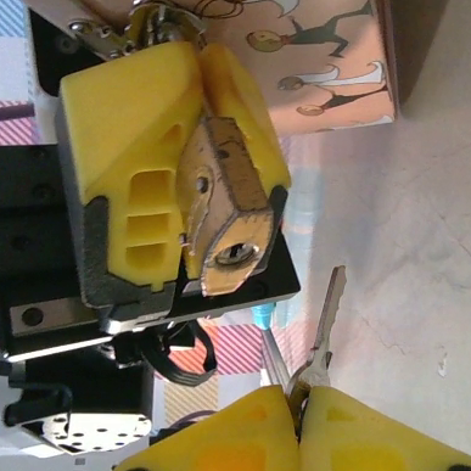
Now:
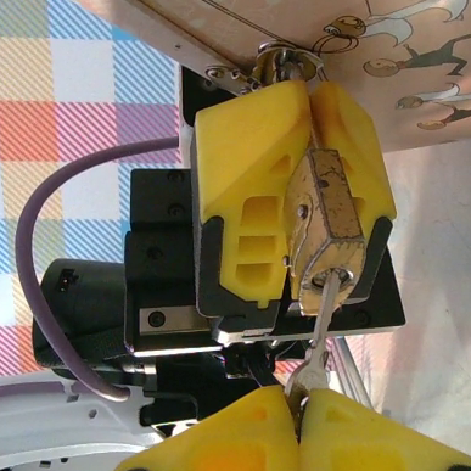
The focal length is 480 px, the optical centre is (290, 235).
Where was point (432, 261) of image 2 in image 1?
[331, 220]
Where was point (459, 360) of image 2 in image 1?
[354, 305]
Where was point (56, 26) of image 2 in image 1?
out of view
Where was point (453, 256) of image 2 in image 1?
[346, 208]
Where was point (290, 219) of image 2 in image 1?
moved
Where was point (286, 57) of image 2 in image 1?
moved
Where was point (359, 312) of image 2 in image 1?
moved
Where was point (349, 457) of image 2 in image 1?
on the gripper
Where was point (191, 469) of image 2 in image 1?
on the gripper
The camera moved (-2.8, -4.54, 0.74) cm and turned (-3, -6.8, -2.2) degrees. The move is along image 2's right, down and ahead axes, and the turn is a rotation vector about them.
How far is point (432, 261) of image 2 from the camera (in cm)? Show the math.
In image 1: (331, 220)
Lens distortion: small
Without the rotation = (331, 220) rotated by (3, 6.8, 2.2) degrees = (391, 197)
Disparity in y = 197 - 261 = -64 px
Pixels from centre = 197 - 235 = -38 px
Depth = (focal length * move down - pixels from centre * move ahead) / disparity = (480 * (-4.54) - (-38) * 0.74) / (-64) = (-2179.2 - (-28.12)) / (-64) = -2151.08 / (-64) = 33.6 cm
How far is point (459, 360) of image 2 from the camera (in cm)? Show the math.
In image 1: (354, 305)
Lens distortion: small
Without the rotation = (354, 305) rotated by (3, 6.8, 2.2) degrees = (410, 284)
Disparity in y = 284 - 360 = -76 px
Pixels from centre = 284 - 235 = 49 px
Depth = (focal length * move down - pixels from centre * move ahead) / disparity = (480 * (-4.54) - 49 * 0.74) / (-76) = (-2179.2 - 36.26) / (-76) = -2215.46 / (-76) = 29.2 cm
